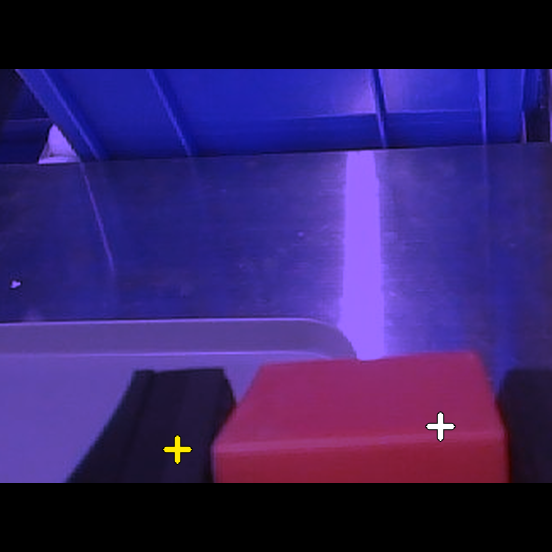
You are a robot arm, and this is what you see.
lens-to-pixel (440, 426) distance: 96 mm
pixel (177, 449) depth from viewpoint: 99 mm
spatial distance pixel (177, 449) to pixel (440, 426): 30 mm
